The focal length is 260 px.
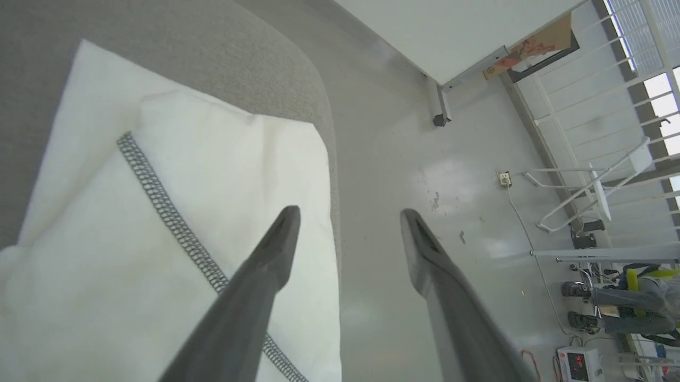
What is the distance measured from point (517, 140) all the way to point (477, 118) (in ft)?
2.213

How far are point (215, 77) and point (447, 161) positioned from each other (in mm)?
1192

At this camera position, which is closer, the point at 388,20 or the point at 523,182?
the point at 388,20

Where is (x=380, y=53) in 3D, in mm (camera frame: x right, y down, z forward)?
(177, -605, 1139)

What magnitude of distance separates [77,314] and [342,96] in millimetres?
884

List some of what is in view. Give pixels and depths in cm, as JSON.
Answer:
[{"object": "floor", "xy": [398, 158], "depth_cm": 98.0}, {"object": "shirt", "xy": [79, 276], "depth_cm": 9.1}]

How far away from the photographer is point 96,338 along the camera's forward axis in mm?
91

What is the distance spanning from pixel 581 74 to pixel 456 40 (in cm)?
186.7

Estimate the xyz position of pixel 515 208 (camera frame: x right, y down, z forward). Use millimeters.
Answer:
(1062, 105, 1564)

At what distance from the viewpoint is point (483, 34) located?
3.184ft

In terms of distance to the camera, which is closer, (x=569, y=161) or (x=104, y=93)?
(x=104, y=93)

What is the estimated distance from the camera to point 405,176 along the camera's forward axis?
0.974m

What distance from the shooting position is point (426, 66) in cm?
111.6

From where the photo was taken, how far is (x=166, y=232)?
115 millimetres

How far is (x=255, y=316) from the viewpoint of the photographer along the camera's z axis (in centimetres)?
6.6

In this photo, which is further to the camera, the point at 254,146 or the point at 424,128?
the point at 424,128

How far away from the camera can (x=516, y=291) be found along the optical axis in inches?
49.71

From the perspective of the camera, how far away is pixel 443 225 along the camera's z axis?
103.4 cm
